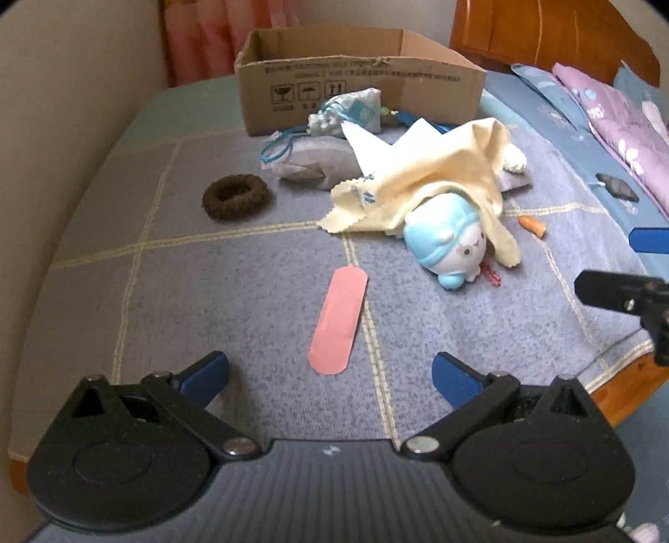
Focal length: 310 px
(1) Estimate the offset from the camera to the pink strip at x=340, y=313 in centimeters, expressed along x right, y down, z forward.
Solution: (0.5, 1.8, 16.9)
